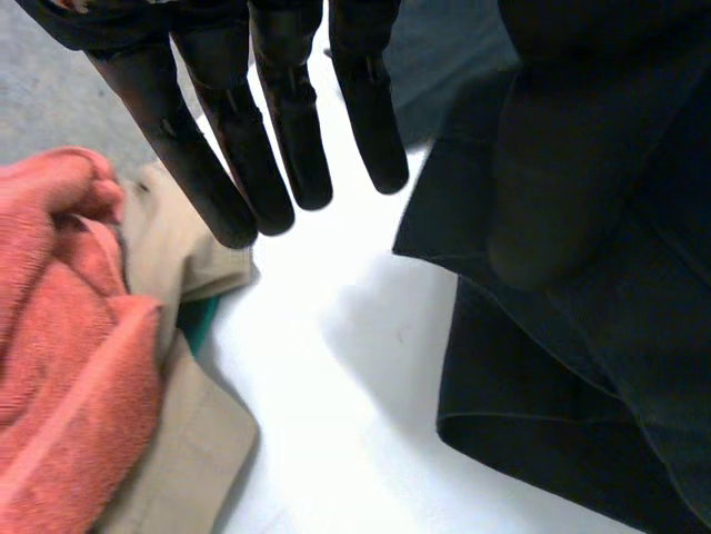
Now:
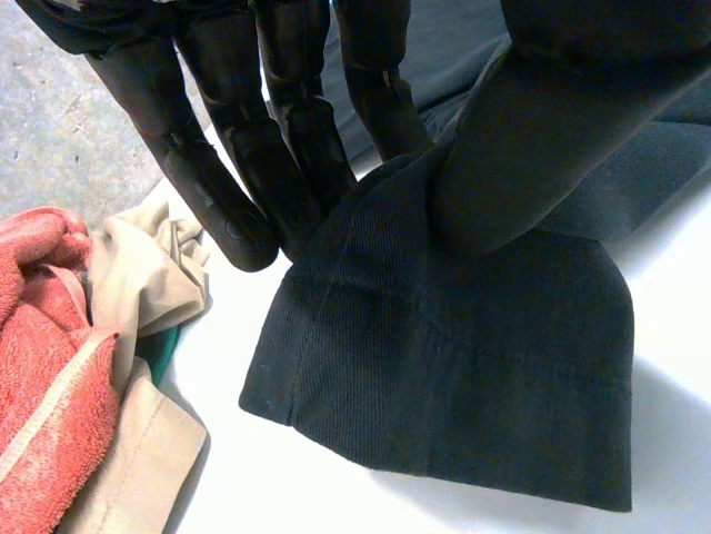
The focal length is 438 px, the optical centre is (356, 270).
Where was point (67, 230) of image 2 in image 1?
[96, 176]
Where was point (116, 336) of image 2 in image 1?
[159, 309]
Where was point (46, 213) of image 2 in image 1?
[73, 154]
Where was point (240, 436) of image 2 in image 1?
[299, 437]
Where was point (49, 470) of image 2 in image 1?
[88, 459]
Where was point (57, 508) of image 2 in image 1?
[96, 503]
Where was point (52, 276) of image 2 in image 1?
[84, 230]
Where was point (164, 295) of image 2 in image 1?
[209, 264]
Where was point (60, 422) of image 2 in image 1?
[100, 406]
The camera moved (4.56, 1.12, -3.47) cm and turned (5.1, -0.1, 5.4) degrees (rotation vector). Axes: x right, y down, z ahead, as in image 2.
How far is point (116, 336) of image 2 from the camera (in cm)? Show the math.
Match in image 1: (159, 309)
Lens distortion: small
Corrected for the turn = (159, 309) rotated by (-5.1, 0.1, -5.4) degrees = (164, 367)
Shift in x = 164 − 116 = 48 px
Pixels from centre = 164 − 356 = -192 px
Depth = (focal length × move right − pixels from centre × move ahead) ÷ shift = (438 × 4.56 − (-192) × (-3.47)) ÷ 48 = (1997.28 − 666.24) ÷ 48 = 1331.04 ÷ 48 = 27.7 cm
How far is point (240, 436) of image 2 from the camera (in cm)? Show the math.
Match in image 1: (299, 437)
Lens distortion: small
Corrected for the turn = (299, 437) rotated by (-5.1, 0.1, -5.4) degrees = (316, 488)
Shift in x = 316 − 240 = 76 px
Pixels from centre = 316 − 356 = -40 px
Depth = (focal length × move right − pixels from centre × move ahead) ÷ shift = (438 × 4.56 − (-40) × (-3.47)) ÷ 76 = (1997.28 − 138.8) ÷ 76 = 1858.48 ÷ 76 = 24.5 cm
